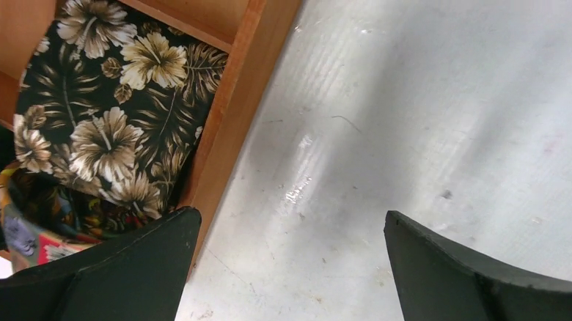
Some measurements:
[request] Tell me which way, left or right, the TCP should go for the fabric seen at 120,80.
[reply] left
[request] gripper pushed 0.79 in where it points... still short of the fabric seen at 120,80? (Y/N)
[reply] Y
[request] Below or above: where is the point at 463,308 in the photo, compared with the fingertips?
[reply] below
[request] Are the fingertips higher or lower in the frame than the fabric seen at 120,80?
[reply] lower
